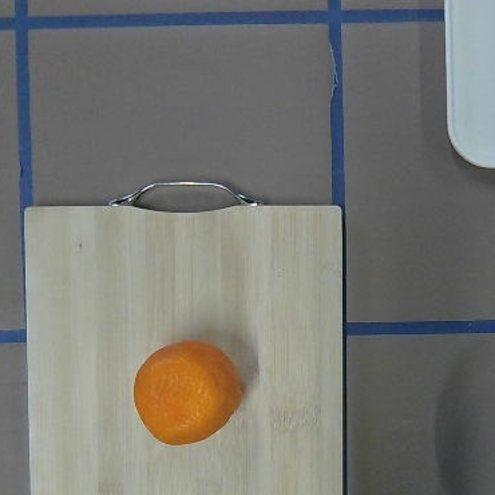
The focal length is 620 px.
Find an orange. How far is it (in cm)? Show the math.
Location: (187, 391)
Opposite edges: (144, 425), (229, 357)
Size in pixels = sqrt((229 - 144)^2 + (425 - 357)^2) = 109 px
Real size ≈ 7.4 cm
Distance = focal length * real size / size in pixels = 620 * 7.4 / 109 = 42.1 cm
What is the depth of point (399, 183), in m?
0.480
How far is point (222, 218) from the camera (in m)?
0.469
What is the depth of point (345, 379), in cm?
48.9
